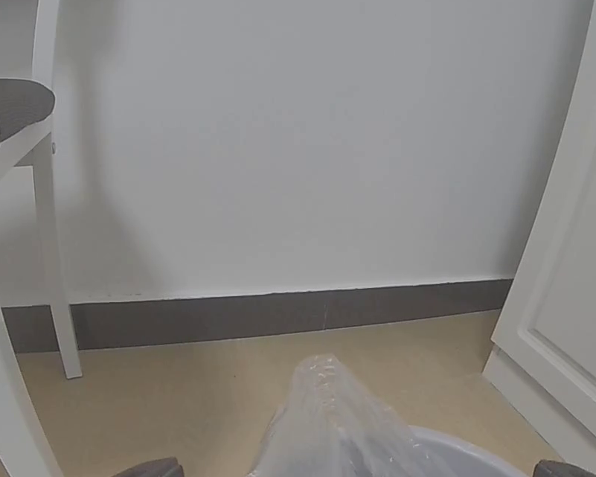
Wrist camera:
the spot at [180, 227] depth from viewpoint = 610 mm.
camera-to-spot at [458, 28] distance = 595 mm.
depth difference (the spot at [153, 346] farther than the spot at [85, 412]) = 159 mm.
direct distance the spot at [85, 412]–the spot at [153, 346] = 179 mm.
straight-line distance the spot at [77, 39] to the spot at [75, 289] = 377 mm.
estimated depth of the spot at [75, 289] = 596 mm.
